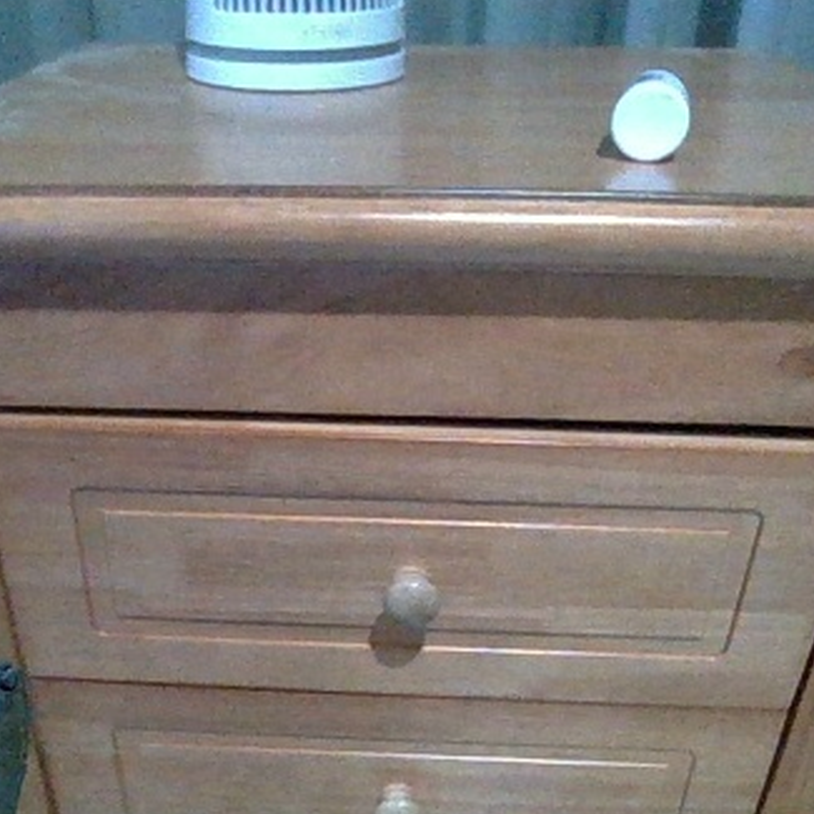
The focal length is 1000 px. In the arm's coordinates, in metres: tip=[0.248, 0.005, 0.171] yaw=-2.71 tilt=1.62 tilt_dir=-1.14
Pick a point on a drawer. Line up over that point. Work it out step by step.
Drawer: at (609, 567)
Where the gripper would land: below the image
Gap right in the image ≈ 0.103 m
Gap up in the image ≈ 0.295 m
Image right, in the arm's axes = (cos(yaw), sin(yaw)) = (cos(-2.71), sin(-2.71)) = (-0.908, -0.418)
Image up, in the arm's axes = (-sin(yaw), cos(yaw)) = (0.418, -0.908)
Move = gap right × image right + gap up × image up = 0.103 × (-0.908, -0.418) + 0.295 × (0.418, -0.908) = (0.030, -0.311) m
Goal = tip + move = (0.248, 0.005) + (0.030, -0.311) = (0.278, -0.306) m
Length of the move = √(0.030² + (-0.311)²) = 0.312 m
Already lined up (within 0.02 m)? 0.312 ≥ 0.02, so no
